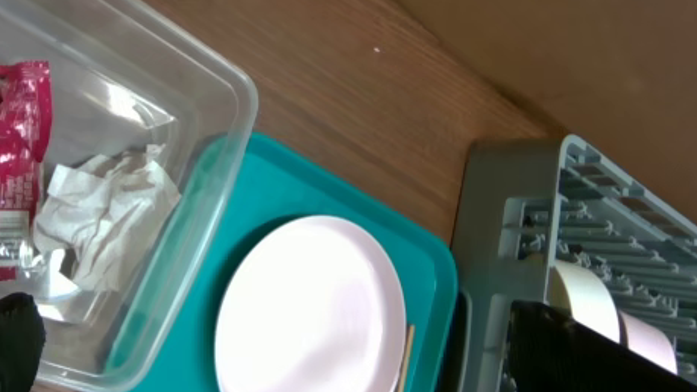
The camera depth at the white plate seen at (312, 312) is 0.41 metres.
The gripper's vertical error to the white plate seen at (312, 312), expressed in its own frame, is 0.23 metres down.
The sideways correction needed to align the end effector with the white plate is 0.03 metres to the right.
